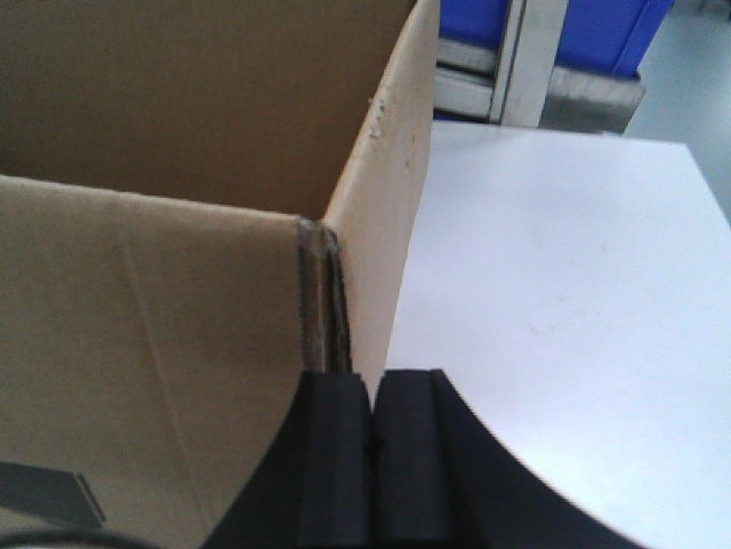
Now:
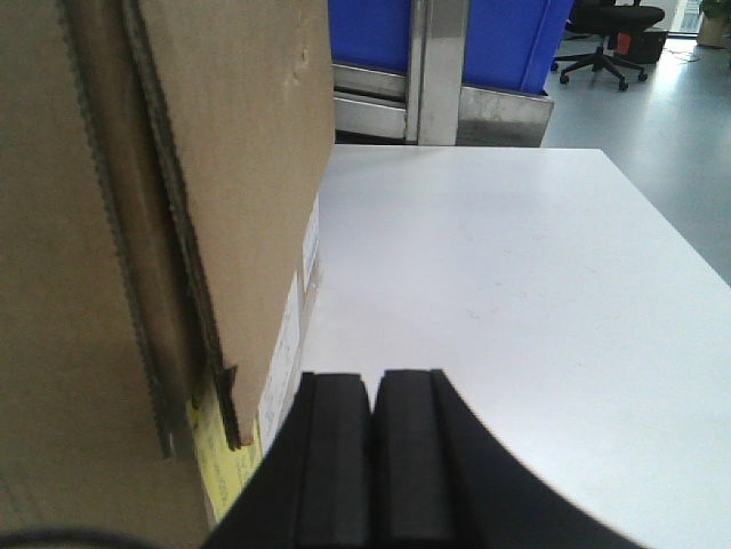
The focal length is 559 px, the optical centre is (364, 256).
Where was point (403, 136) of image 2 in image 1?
[487, 114]
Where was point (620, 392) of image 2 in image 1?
[656, 423]
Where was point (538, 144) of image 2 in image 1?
[624, 128]
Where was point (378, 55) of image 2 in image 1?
[471, 29]
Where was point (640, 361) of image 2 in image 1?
[680, 395]
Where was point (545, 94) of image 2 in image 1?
[638, 77]
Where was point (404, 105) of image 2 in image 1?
[492, 84]
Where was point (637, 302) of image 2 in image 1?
[690, 331]
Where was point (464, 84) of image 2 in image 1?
[556, 63]
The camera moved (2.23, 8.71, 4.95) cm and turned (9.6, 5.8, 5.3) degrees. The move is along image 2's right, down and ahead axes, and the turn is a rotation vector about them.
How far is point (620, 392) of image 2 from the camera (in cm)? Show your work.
Same point in image 1: (656, 423)
Lens distortion: small
With the camera's turn undone = (656, 423) rotated by (-9.6, -5.8, -5.3) degrees = (621, 494)
Shift in y = 494 − 392 = 102 px
Pixels from centre = 494 − 256 = 238 px
Depth = (focal length × move down − pixels from centre × move ahead) ÷ shift = (559 × 8.71 − 238 × 4.95) ÷ 102 = (4868.89 − 1178.1) ÷ 102 = 3690.79 ÷ 102 = 36.2 cm
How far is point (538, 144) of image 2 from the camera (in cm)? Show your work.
Same point in image 1: (624, 128)
Lens distortion: small
With the camera's turn undone = (624, 128) rotated by (-9.6, -5.8, -5.3) degrees = (545, 208)
Shift in y = 208 − 144 = 64 px
Pixels from centre = 208 − 256 = -48 px
Depth = (focal length × move down − pixels from centre × move ahead) ÷ shift = (559 × 8.71 − (-48) × 4.95) ÷ 64 = (4868.89 − (-237.6)) ÷ 64 = 5106.49 ÷ 64 = 79.8 cm
